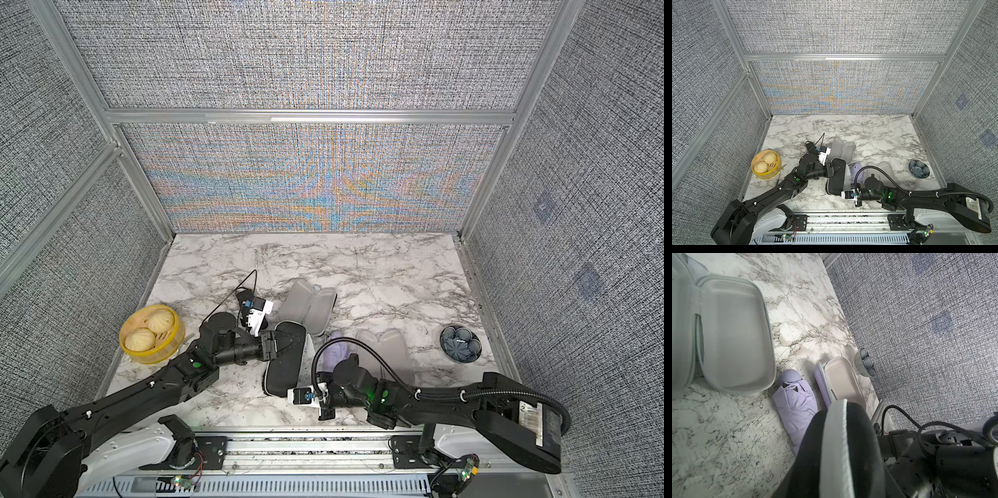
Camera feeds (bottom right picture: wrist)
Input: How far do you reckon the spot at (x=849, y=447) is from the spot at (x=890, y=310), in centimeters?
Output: The distance is about 69.5 centimeters.
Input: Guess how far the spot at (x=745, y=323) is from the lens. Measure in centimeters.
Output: Somewhere near 23.1 centimeters.
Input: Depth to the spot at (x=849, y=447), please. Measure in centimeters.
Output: 6.2 centimeters.
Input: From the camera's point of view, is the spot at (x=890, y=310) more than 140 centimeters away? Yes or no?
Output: no
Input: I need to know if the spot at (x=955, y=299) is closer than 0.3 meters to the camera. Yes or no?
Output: no
